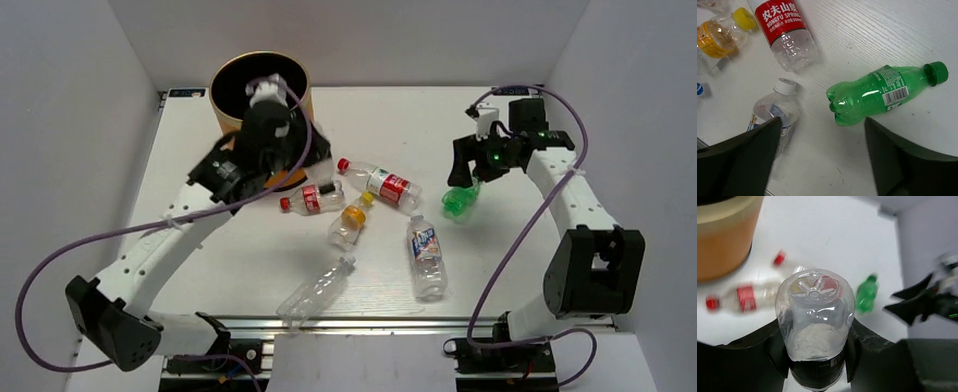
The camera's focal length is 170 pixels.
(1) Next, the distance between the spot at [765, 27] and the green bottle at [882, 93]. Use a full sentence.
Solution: The spot at [765, 27] and the green bottle at [882, 93] are 0.178 m apart.
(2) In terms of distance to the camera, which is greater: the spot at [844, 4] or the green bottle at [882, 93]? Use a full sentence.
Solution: Given the spot at [844, 4] and the green bottle at [882, 93], the farther one from the lens is the spot at [844, 4].
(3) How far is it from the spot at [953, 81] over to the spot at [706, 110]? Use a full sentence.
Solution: Measured point to point, the spot at [953, 81] and the spot at [706, 110] are 0.458 m apart.
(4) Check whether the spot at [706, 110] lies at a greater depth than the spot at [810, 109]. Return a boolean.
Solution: True
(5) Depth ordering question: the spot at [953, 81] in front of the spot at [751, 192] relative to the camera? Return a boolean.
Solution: False
